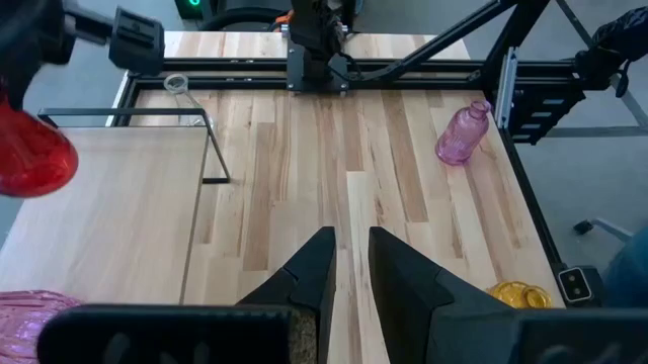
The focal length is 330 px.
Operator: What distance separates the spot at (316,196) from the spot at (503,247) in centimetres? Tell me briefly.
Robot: Roughly 32.1 cm.
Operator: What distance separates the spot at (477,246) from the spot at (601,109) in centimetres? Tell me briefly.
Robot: Roughly 204.1 cm.
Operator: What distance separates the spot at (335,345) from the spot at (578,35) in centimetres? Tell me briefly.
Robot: Roughly 305.7 cm.
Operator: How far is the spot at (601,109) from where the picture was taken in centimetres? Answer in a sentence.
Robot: It's 192.5 cm away.
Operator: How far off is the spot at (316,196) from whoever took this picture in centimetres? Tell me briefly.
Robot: Maybe 56.6 cm.
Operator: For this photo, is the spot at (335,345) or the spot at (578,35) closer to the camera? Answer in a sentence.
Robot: It looks like the spot at (335,345) is nearer.
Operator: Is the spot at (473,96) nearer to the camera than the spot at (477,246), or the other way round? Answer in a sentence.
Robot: That would be the spot at (477,246).
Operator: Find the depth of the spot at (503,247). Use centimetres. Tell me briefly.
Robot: 53.6 cm.
